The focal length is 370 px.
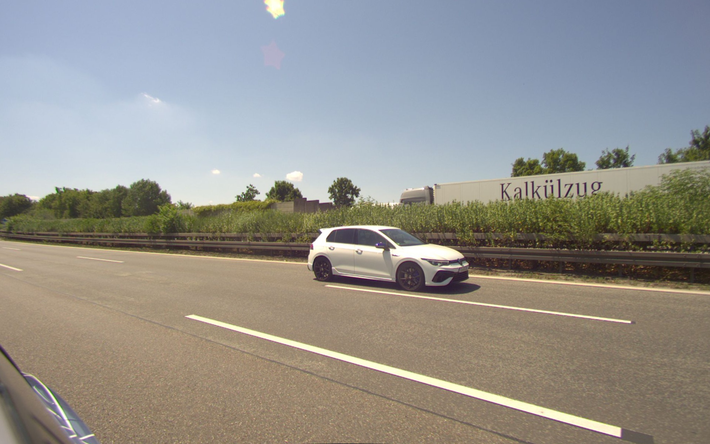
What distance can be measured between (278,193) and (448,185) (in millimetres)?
32420

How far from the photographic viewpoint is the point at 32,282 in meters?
10.5

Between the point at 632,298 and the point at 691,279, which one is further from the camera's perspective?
the point at 691,279

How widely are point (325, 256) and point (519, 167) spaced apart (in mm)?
27530

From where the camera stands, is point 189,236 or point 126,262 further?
point 189,236

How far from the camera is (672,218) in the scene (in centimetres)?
860

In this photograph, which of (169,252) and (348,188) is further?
(348,188)

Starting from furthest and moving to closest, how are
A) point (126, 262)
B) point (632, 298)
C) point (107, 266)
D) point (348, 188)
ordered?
point (348, 188), point (126, 262), point (107, 266), point (632, 298)

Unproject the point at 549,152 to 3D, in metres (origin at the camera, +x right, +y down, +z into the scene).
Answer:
(17.28, -5.72, 31.93)

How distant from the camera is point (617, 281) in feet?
27.9

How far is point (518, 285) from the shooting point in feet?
27.3

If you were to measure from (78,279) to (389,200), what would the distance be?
35.0 ft

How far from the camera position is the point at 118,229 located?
27714 mm

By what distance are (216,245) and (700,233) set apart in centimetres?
1857

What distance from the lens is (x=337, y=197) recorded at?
48.9 m

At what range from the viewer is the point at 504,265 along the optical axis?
11.1 m

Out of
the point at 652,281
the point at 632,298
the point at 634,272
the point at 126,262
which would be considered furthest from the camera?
the point at 126,262

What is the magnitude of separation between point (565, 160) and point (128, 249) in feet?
112

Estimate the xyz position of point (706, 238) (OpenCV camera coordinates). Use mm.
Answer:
(8002, 387, 8282)

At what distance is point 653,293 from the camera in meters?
7.10

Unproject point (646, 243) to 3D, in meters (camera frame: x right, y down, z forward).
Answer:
(7.35, 0.54, 9.13)

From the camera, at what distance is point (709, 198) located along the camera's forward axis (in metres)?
8.49

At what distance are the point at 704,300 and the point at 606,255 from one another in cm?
281
